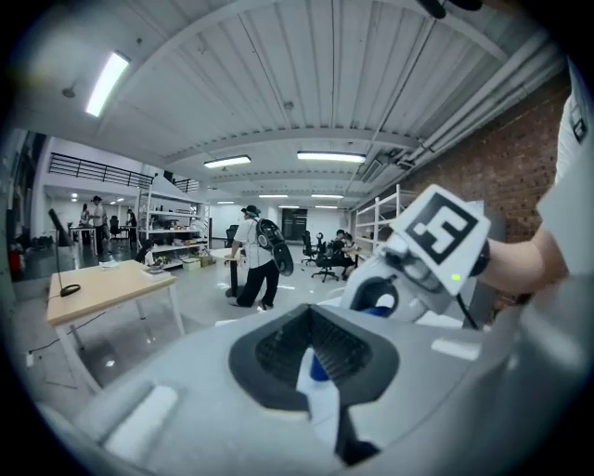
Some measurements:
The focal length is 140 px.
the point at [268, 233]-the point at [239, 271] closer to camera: point at [268, 233]
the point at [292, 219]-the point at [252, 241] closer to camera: point at [252, 241]
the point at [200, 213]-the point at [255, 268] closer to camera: point at [255, 268]
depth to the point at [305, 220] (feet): 15.0
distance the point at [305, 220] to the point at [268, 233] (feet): 9.7
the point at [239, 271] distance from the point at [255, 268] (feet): 5.6
